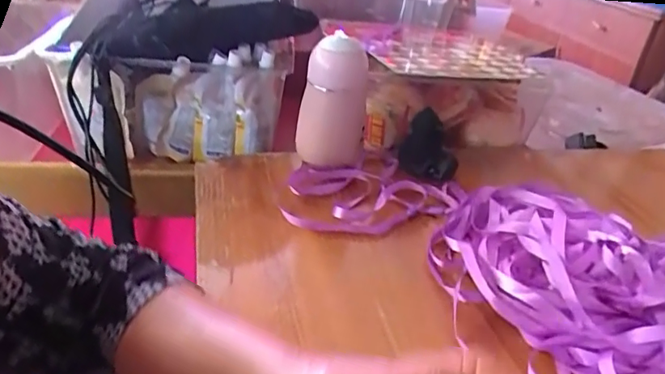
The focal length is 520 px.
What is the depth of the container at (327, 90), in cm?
58.9
